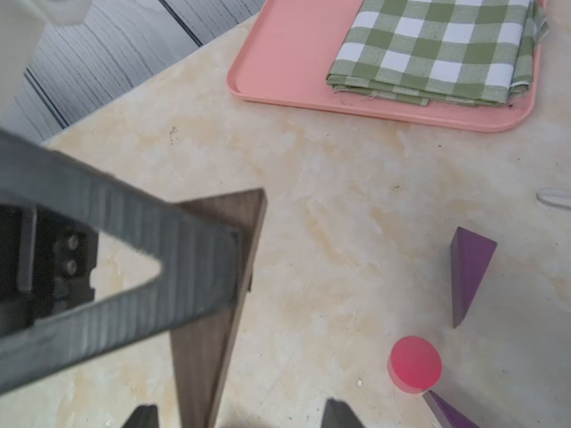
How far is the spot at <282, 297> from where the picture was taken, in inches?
Around 12.1 in.
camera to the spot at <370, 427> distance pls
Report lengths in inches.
About 10.0 in.
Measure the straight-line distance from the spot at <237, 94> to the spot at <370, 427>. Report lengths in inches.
13.1 in
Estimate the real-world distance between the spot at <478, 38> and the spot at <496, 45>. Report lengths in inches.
It's about 0.7 in.
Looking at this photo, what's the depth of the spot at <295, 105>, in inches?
Close to 15.7 in.
